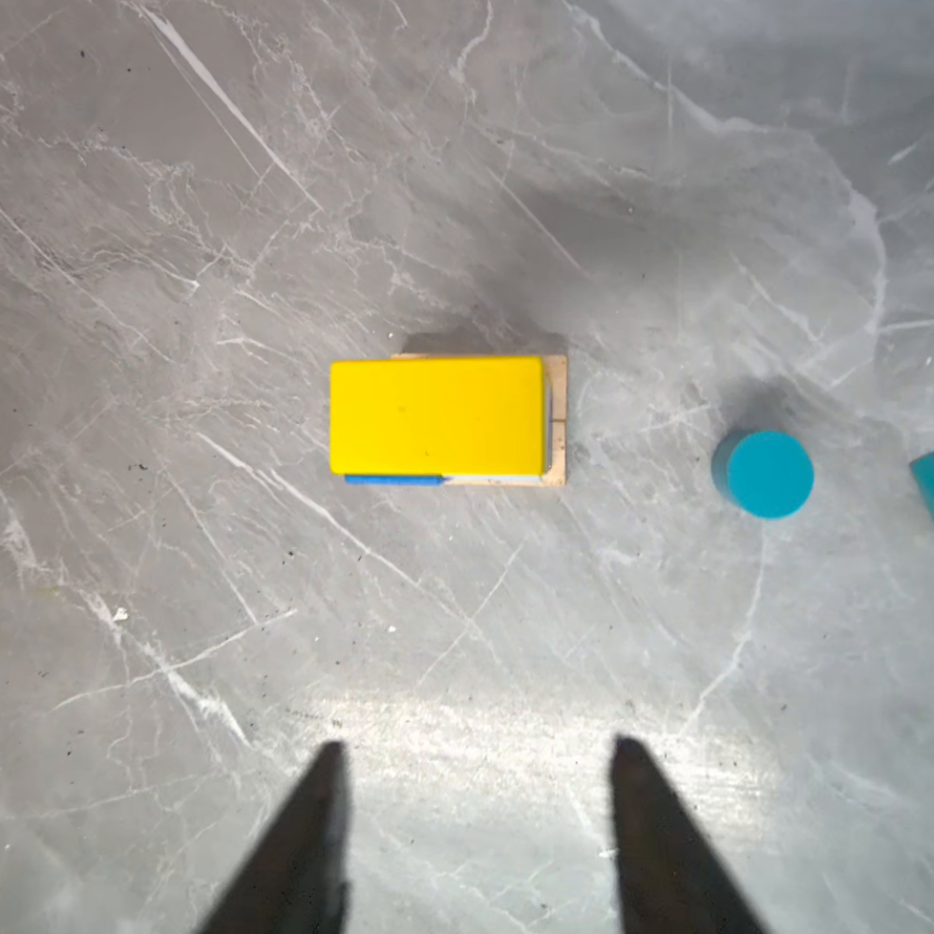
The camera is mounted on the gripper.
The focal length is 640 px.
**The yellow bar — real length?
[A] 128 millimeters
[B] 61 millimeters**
[B]

